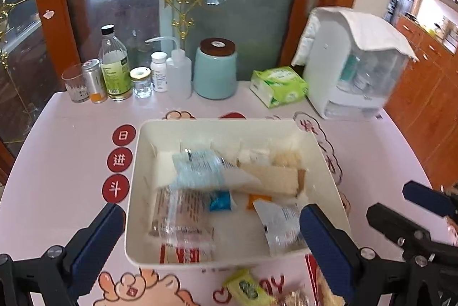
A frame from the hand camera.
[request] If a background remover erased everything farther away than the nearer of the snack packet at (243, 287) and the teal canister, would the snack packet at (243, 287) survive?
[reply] Yes
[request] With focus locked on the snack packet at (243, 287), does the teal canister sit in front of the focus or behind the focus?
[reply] Behind the focus
